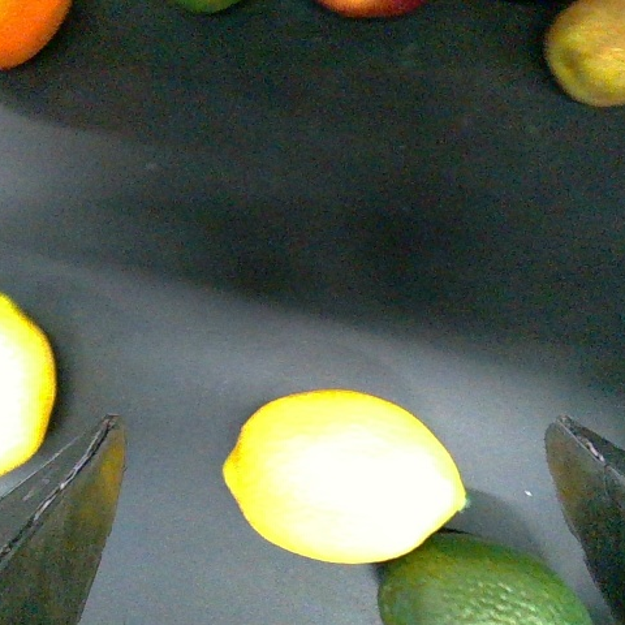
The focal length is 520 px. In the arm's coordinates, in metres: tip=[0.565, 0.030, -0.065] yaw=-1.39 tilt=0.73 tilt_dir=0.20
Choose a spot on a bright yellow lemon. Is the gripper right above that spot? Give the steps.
Bright yellow lemon: at (341, 475)
Spot straight below the gripper: (313, 431)
Error right in the image: about 0.010 m
Error up in the image: about -0.016 m
Image right, in the arm's axes = (cos(yaw), sin(yaw)) = (cos(-1.39), sin(-1.39)) = (0.180, -0.984)
Image up, in the arm's axes = (-sin(yaw), cos(yaw)) = (0.984, 0.180)
Move = error right * image right + error up * image up = 0.010 * (0.180, -0.984) + (-0.016) * (0.984, 0.180) = (-0.014, -0.013) m
Target = tip + move = (0.565, 0.030) + (-0.014, -0.013) = (0.551, 0.017) m
Length of the move = sqrt((-0.014)^2 + (-0.013)^2) = 0.019 m
Lined up (within 0.02 m)? 0.019 < 0.02, so yes
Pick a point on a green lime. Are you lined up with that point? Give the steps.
Green lime: at (478, 587)
Spot straight below the gripper: (313, 431)
Error right in the image: about 0.063 m
Error up in the image: about -0.057 m
Image right, in the arm's axes = (cos(yaw), sin(yaw)) = (cos(-1.39), sin(-1.39)) = (0.180, -0.984)
Image up, in the arm's axes = (-sin(yaw), cos(yaw)) = (0.984, 0.180)
Move = error right * image right + error up * image up = 0.063 * (0.180, -0.984) + (-0.057) * (0.984, 0.180) = (-0.045, -0.072) m
Target = tip + move = (0.565, 0.030) + (-0.045, -0.072) = (0.520, -0.042) m
Length of the move = sqrt((-0.045)^2 + (-0.072)^2) = 0.085 m
Lined up (within 0.02 m)? 0.085 >= 0.02, so no
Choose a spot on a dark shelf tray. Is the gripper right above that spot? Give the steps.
Dark shelf tray: at (302, 249)
Spot straight below the gripper: (313, 431)
Error right in the image: about -0.004 m
Error up in the image: about 0.084 m
Image right, in the arm's axes = (cos(yaw), sin(yaw)) = (cos(-1.39), sin(-1.39)) = (0.180, -0.984)
Image up, in the arm's axes = (-sin(yaw), cos(yaw)) = (0.984, 0.180)
Move = error right * image right + error up * image up = -0.004 * (0.180, -0.984) + 0.084 * (0.984, 0.180) = (0.082, 0.019) m
Target = tip + move = (0.565, 0.030) + (0.082, 0.019) = (0.647, 0.049) m
Length of the move = sqrt(0.082^2 + 0.019^2) = 0.084 m
Lined up (within 0.02 m)? 0.084 >= 0.02, so no
